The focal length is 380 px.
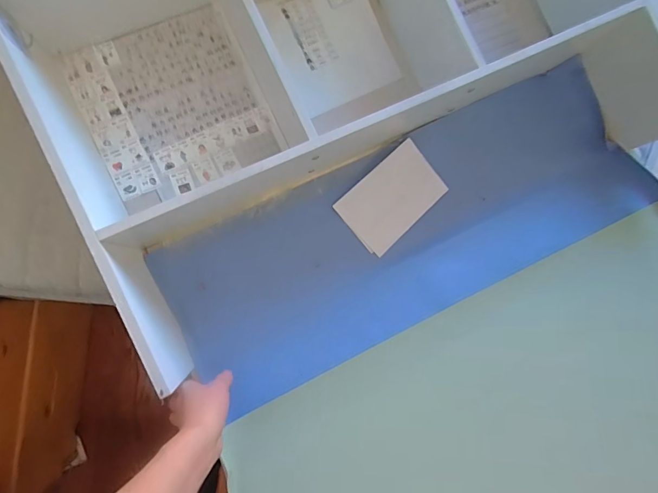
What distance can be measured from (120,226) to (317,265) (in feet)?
0.877

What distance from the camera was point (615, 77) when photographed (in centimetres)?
59.3

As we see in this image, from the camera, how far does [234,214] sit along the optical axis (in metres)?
0.560

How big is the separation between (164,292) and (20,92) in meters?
0.284

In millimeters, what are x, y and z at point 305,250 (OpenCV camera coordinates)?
(-35, 5, 572)

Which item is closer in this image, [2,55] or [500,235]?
[2,55]

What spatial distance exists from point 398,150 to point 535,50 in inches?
8.43

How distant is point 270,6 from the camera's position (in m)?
0.602

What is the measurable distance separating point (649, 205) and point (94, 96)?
879 mm

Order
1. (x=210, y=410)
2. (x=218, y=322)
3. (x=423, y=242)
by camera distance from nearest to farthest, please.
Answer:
(x=210, y=410), (x=218, y=322), (x=423, y=242)

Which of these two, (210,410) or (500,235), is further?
(500,235)

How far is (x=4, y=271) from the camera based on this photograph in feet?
1.688

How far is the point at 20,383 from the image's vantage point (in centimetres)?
67.4

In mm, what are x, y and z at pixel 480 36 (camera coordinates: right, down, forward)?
(258, -358, 652)

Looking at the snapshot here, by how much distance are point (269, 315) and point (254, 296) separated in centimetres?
3.6

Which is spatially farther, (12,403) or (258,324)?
(12,403)

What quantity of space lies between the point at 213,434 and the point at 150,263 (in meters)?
0.268

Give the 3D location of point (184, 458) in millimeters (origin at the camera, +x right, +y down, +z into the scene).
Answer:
(-128, 186, 336)

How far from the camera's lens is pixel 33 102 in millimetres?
416

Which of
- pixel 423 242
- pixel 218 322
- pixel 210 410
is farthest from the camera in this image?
pixel 423 242

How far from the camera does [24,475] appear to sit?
71.3 centimetres

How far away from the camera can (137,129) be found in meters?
0.565

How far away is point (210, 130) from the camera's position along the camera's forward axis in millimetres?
580
